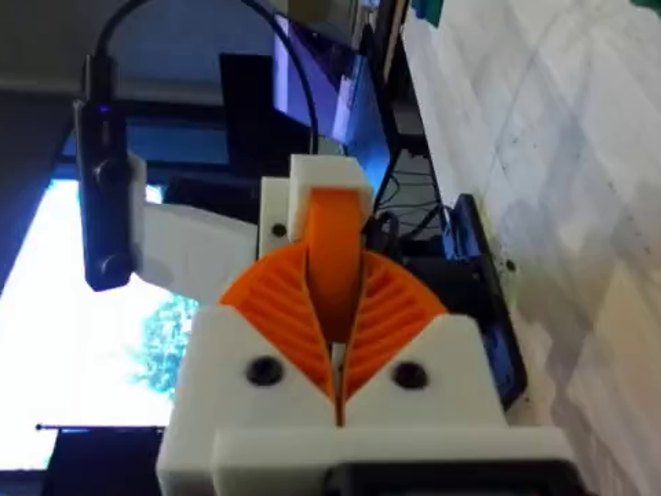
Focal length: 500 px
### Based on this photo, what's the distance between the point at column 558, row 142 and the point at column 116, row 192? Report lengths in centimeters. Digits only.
29.0

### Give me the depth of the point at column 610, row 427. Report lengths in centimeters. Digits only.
27.6

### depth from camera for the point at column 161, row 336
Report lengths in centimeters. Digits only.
288.9

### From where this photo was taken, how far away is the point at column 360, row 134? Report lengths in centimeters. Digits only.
106.9

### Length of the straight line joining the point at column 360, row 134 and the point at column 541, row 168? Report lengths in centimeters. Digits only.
73.7

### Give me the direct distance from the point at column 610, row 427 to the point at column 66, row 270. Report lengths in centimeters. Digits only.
326.1

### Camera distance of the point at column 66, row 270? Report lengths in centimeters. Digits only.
303.2

